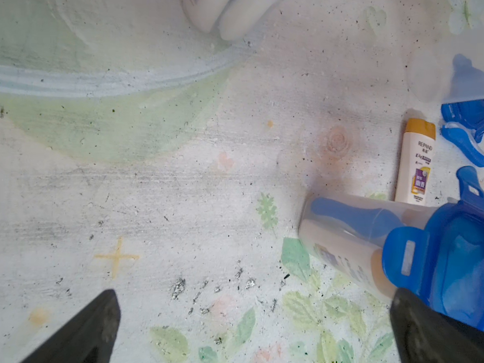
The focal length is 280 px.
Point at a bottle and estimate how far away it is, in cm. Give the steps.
Pixel: (418, 141)
Endpoints: (399, 158), (430, 163)
Size in pixels = sqrt((430 - 399)^2 + (163 - 158)^2) = 31 px
Actual size: about 3.7 cm
Depth = focal length * actual size / size in pixels = 280 * 3.7 / 31 = 33.4 cm
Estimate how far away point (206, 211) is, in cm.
25.8
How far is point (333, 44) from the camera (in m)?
0.319
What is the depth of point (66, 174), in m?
0.214
